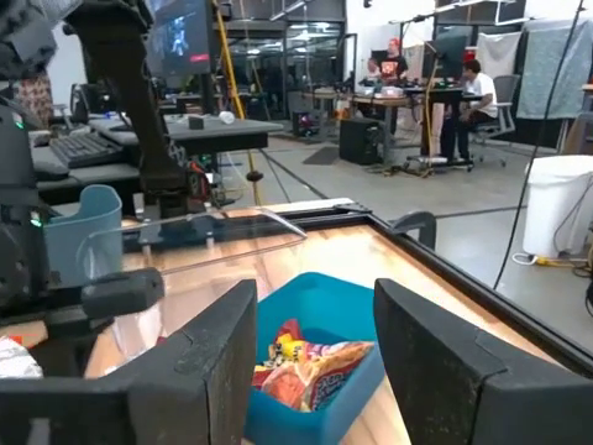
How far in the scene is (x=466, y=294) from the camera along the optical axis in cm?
53.2

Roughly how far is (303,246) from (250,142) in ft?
1.801

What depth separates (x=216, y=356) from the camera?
0.066m

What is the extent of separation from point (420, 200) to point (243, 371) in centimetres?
349.1

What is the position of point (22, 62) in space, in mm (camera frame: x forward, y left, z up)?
(214, 151, 89)

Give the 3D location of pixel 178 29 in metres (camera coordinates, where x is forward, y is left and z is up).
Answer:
(1.048, 0.314, 0.513)

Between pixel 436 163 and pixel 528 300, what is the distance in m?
2.620

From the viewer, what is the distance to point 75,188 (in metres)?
0.886

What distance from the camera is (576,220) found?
7.674 feet

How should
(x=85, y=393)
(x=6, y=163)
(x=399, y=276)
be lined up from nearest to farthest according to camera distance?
(x=85, y=393)
(x=6, y=163)
(x=399, y=276)

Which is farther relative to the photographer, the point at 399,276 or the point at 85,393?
the point at 399,276

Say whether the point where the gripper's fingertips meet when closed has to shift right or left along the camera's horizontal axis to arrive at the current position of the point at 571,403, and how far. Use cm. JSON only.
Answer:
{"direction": "right", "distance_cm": 2.3}

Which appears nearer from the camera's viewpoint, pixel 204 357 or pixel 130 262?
pixel 204 357

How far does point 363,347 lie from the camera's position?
0.332 m

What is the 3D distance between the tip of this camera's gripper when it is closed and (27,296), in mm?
187

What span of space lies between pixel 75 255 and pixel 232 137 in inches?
27.08

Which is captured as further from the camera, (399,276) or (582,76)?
(582,76)

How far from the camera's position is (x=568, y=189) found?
2238 mm

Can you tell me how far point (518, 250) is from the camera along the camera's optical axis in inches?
100.21

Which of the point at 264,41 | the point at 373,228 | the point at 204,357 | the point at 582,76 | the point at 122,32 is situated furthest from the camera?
the point at 264,41

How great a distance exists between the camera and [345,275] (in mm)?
586

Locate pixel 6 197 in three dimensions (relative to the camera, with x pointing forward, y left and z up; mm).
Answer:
(213, 160, 14)

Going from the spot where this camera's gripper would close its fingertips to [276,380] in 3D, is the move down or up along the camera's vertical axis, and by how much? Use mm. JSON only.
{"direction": "down", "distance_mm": 102}

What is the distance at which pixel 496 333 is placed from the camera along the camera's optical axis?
456 mm

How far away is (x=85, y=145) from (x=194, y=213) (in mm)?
626

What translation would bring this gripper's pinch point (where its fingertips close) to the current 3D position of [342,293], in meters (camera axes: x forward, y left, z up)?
(0.324, -0.043, -0.057)

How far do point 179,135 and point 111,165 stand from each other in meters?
0.195
